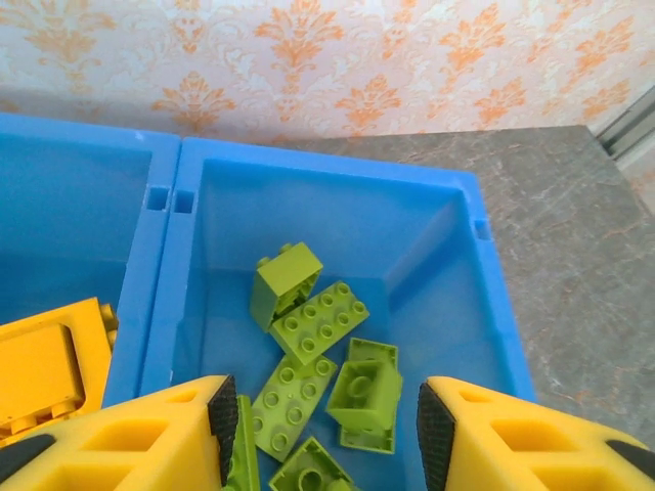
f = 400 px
Input: How far from the camera would you say the blue bin at pixel <164, 276> is?
[A] 3.5 in
[B] 6.0 in
[C] 10.3 in
[D] 2.0 in
Output: B
Input: Say the depth of the spot at <623, 410>.
[A] 6.4 in
[B] 21.6 in
[C] 11.7 in
[D] 3.5 in
Output: C
Input: distance camera the spot at <646, 184>
[A] 33.6 in
[B] 10.5 in
[C] 5.9 in
[D] 18.8 in
Output: D
Input: What's the depth to the spot at <439, 249>?
[A] 9.0 in
[B] 5.8 in
Output: A
Input: Hey, which is nearer the camera, the spot at <611, 404> or the spot at <635, 254>?
[A] the spot at <611, 404>
[B] the spot at <635, 254>
Output: A
Input: Tell me the distance from the viewpoint to the spot at <266, 279>.
[A] 4.6 in
[B] 8.2 in
[C] 2.5 in
Output: B
